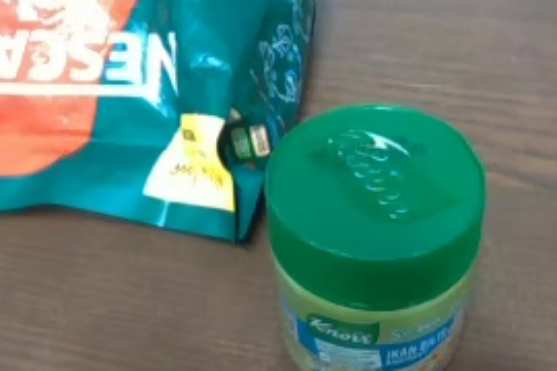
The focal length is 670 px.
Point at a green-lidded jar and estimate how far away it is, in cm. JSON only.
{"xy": [376, 170], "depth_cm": 20.0}
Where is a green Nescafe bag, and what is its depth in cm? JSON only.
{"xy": [73, 77], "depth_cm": 29.1}
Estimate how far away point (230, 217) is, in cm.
27.4
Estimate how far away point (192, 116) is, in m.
0.27
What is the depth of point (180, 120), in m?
0.28
